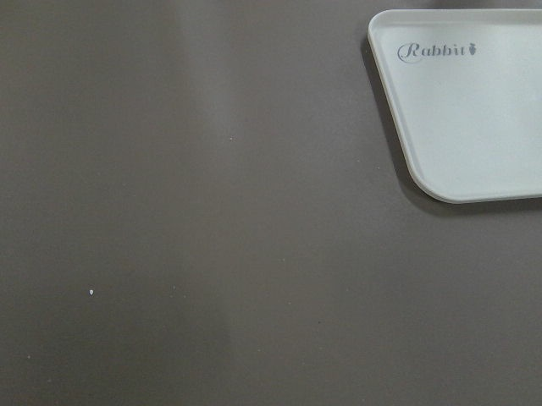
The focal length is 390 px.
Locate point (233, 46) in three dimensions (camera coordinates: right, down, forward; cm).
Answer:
(-3.7, -15.5, 38.2)

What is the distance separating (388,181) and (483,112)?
128 mm

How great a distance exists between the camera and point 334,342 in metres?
0.265

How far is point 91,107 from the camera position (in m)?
0.337

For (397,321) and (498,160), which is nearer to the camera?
(397,321)

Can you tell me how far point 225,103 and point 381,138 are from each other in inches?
5.53

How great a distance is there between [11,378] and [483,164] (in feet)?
1.259

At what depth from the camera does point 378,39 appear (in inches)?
15.60

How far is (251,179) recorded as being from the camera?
317mm

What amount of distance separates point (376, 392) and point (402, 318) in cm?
5.3

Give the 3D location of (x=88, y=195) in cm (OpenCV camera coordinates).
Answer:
(-13.9, -0.7, 30.0)

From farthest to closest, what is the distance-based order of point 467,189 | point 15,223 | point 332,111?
point 332,111 > point 467,189 > point 15,223

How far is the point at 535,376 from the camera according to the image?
0.264 meters

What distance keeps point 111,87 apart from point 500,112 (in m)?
0.357

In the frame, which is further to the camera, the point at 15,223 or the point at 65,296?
the point at 15,223

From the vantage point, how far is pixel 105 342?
255 mm

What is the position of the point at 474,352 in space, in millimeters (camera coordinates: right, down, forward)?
(139, 101, 269)

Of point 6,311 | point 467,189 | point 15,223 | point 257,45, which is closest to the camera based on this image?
point 6,311

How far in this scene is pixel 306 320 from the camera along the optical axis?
0.887 feet

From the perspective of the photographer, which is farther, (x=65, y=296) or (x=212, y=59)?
(x=212, y=59)

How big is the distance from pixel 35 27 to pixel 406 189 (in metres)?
0.375

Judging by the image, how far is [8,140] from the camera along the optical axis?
0.317 metres

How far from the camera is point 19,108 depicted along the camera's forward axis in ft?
1.088
